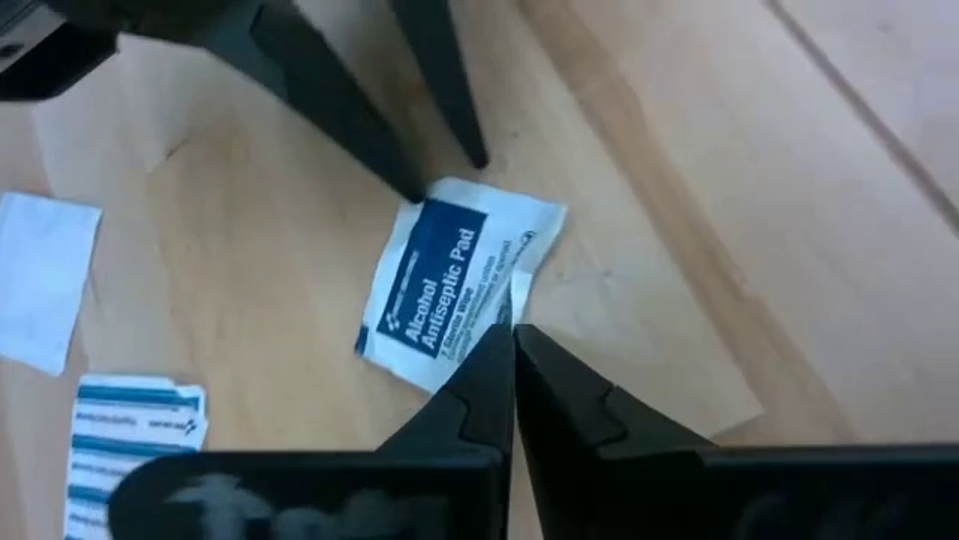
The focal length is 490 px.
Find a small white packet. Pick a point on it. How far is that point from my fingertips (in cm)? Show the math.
Where the fingertips would meet: pixel (524, 352), depth: about 10.9 cm
Small white packet: pixel (471, 239), depth: about 12.0 cm
Forward = object depth - fingertip depth = 12.0 - 10.9 = 1.1 cm
Right of the fingertips: about -1.2 cm
Down from the fingertips: about -2.6 cm
Distance = sqrt(forward^2 + right^2 + down^2) = sqrt(1.1^2 + (-1.2)^2 + (-2.6)^2) = 3.1 cm
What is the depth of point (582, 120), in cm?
11.5
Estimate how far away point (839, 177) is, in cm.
9.5
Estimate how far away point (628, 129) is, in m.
0.110
